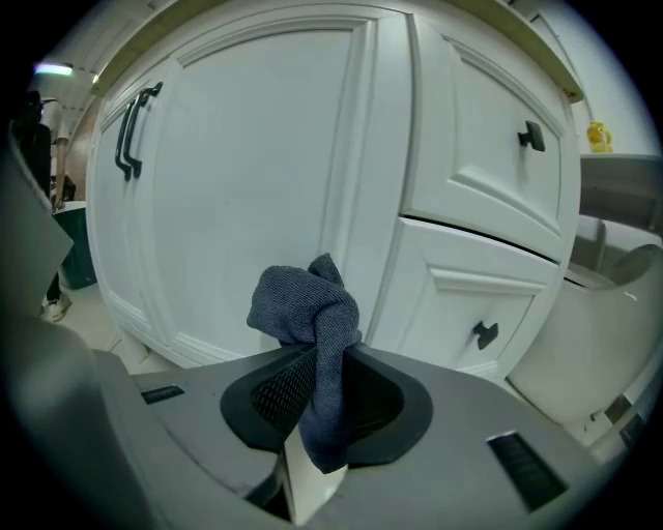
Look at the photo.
Q1. Locate the dark blue cloth with one point. Answer "None" if you can't see it.
A1. 308,311

Q2. Pixel 197,320 — depth?
A2. approximately 0.140 meters

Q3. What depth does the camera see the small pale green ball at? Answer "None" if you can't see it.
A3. None

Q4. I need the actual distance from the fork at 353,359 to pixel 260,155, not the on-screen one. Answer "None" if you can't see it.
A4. None

